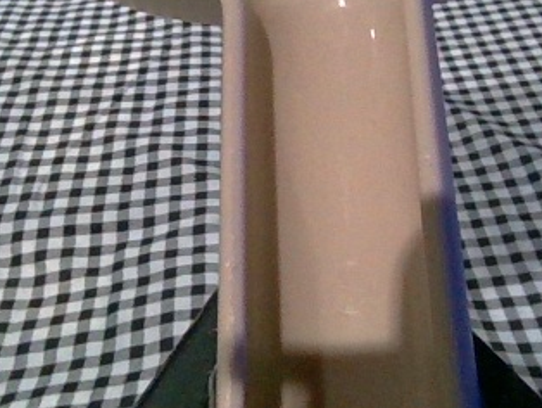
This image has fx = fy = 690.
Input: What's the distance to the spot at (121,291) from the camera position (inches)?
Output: 19.7
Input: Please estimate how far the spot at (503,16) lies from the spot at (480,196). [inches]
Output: 11.3
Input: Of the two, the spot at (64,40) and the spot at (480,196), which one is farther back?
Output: spot at (64,40)
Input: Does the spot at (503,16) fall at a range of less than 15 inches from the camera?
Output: Nope
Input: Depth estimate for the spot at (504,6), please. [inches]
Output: 31.3
